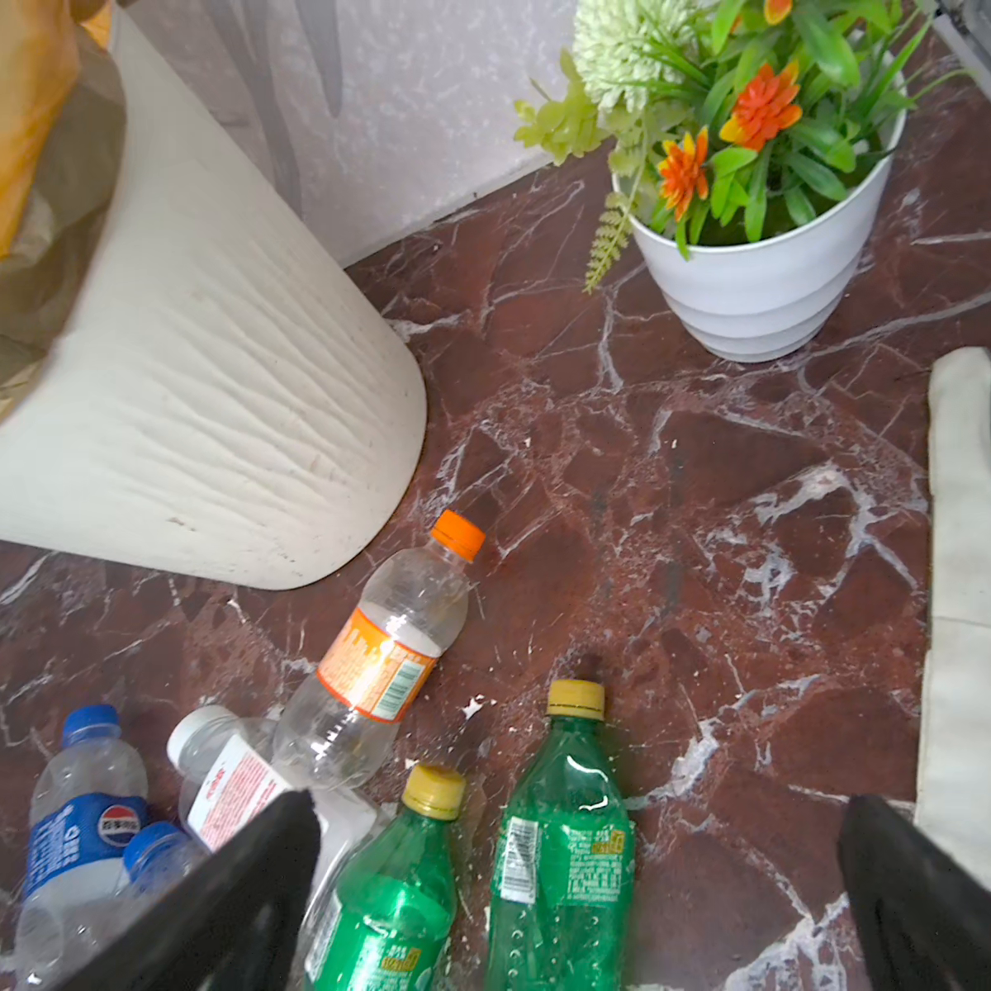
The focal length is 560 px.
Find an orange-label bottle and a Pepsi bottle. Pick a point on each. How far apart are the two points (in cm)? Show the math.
Orange-label bottle: at (373, 672), depth ≈ 30.6 cm
Pepsi bottle: at (87, 807), depth ≈ 35.6 cm
Gap in the image plane ≈ 22.1 cm
Depth gap = 35.6 - 30.6 = 5.0 cm
Straight-line distance = sqrt(gap in the image plane^2 + depth gap^2) = sqrt(22.1^2 + 5.0^2) = 22.7 cm
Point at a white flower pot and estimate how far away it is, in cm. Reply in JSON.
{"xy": [753, 297], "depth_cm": 27.0}
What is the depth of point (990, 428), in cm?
27.5
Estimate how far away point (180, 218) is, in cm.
23.9
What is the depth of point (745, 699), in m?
0.29
